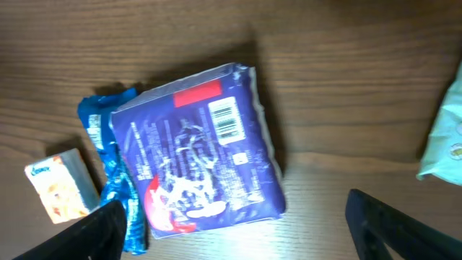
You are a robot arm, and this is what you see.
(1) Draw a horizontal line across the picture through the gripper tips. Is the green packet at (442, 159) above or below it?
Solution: Above.
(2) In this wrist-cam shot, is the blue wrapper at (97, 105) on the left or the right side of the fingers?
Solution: Left.
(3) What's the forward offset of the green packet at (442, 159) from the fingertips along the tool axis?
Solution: ~87 millimetres.
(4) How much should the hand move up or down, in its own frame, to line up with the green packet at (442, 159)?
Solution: Down by 27 millimetres.
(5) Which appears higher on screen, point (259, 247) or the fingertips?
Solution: The fingertips.
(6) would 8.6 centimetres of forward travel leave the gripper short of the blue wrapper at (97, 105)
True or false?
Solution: True.
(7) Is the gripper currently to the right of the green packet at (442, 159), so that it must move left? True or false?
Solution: False.
